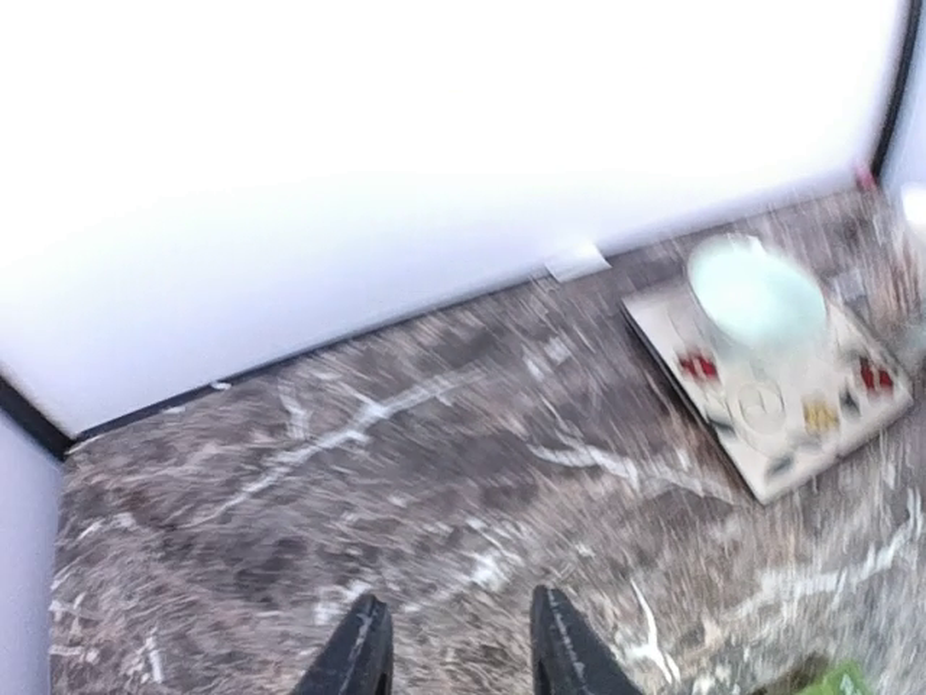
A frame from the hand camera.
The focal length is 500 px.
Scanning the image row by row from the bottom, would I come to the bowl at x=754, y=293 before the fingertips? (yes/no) No.
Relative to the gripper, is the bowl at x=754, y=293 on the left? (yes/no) no
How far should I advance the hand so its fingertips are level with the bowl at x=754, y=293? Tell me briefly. The axial distance from the jaws to the bowl at x=754, y=293 is 28.5 centimetres.
